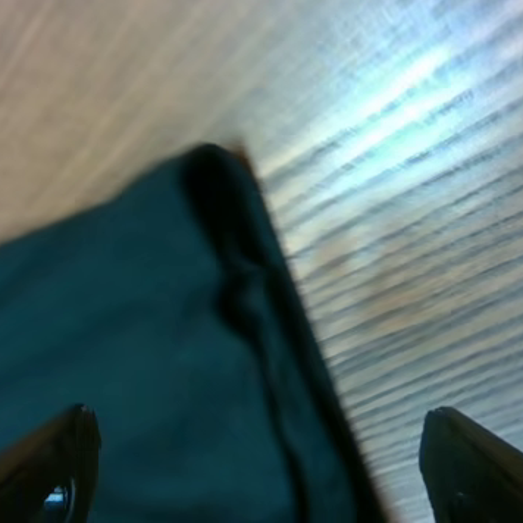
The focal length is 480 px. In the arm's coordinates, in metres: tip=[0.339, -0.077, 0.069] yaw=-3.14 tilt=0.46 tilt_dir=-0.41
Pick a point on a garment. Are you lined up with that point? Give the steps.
Garment: pixel (127, 315)
Spot straight below the gripper: (352, 308)
Gap right in the picture: about -0.099 m
Gap up in the picture: about -0.019 m
Picture right, in the arm's axes = (cos(yaw), sin(yaw)) = (cos(-3.14), sin(-3.14)) = (-1.000, -0.002)
Picture up, in the arm's axes = (-sin(yaw), cos(yaw)) = (0.002, -1.000)
Move = gap right * picture right + gap up * picture up = -0.099 * (-1.000, -0.002) + (-0.019) * (0.002, -1.000) = (0.099, 0.019) m
Target = tip + move = (0.339, -0.077) + (0.099, 0.019) = (0.438, -0.058) m
Distance to move = sqrt(0.099^2 + 0.019^2) = 0.101 m
Lined up (within 0.02 m)? 0.101 >= 0.02, so no
